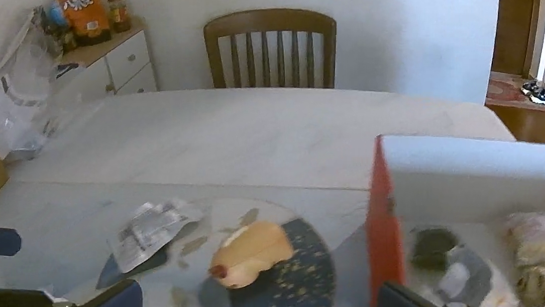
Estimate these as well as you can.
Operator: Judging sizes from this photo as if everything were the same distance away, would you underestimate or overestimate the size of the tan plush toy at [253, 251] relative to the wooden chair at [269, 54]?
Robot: overestimate
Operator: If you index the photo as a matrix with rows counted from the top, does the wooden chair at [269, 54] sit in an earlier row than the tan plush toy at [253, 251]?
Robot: yes
